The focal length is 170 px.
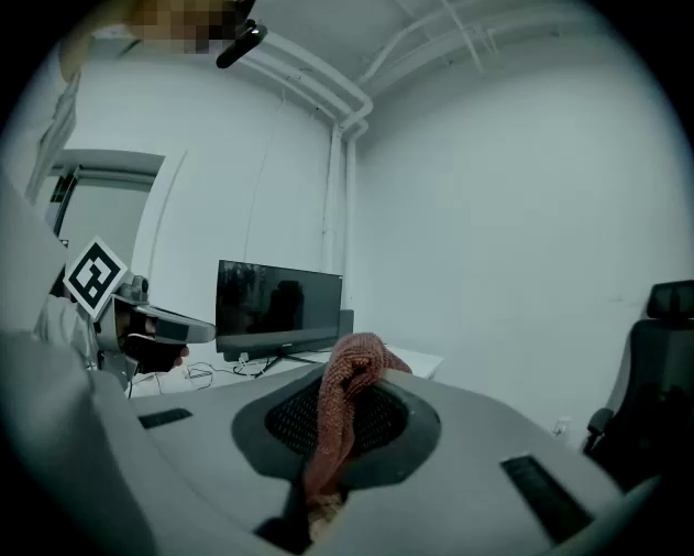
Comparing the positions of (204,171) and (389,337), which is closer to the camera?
(204,171)

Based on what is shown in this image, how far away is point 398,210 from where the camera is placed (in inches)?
45.95

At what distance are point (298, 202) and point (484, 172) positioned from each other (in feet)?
3.990

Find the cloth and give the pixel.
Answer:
(342,403)

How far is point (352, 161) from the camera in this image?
4.607 feet

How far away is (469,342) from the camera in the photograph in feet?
2.530

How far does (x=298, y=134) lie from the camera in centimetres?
109.2

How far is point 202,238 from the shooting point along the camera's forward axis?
0.670 m

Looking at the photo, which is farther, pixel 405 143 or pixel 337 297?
pixel 405 143

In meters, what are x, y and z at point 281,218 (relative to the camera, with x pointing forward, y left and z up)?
(0.982, 0.416, 0.377)

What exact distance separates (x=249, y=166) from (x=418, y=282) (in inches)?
51.05

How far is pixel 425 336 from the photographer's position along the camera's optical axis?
0.953 metres

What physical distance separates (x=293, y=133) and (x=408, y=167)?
953mm

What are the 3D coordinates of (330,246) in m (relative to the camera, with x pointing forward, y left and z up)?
(1.112, 0.112, 0.216)

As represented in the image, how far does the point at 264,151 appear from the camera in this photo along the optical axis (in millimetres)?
901

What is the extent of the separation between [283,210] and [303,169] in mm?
414

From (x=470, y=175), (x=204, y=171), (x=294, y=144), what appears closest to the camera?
(x=204, y=171)

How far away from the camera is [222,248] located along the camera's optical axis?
74.0 centimetres
